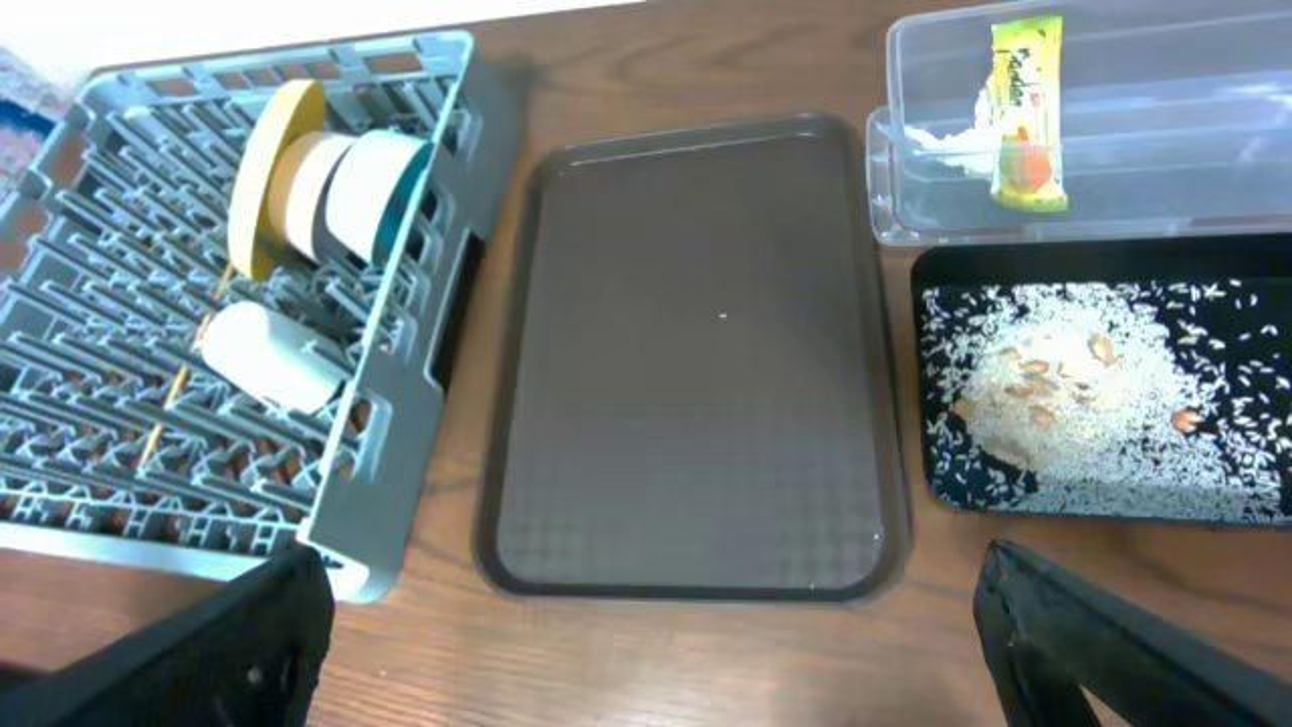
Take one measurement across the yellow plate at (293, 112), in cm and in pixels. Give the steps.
Real span ≈ 16.4 cm
Opposite edges: (241, 271), (301, 81)
Span in the image = √((301 - 241)² + (271 - 81)²) = 199 px
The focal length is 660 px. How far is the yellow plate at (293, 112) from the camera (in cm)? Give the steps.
Depth = focal length · real span / span in the image = 660 · 16.4 / 199 = 54.4 cm
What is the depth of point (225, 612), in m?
0.08
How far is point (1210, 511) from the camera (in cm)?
38.5
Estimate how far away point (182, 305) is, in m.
0.64
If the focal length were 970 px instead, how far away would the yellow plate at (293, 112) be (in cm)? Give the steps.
Depth = focal length · real span / span in the image = 970 · 16.4 / 199 = 79.9 cm
